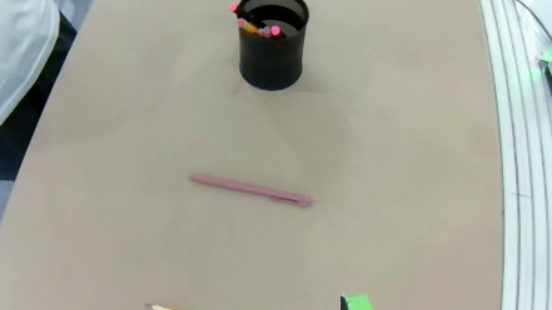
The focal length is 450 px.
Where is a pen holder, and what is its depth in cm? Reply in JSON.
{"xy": [270, 66], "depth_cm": 51.7}
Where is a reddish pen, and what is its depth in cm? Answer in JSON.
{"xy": [214, 181], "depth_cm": 52.0}
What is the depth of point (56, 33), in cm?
79.9
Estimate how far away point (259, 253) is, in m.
0.488
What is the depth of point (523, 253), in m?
0.580
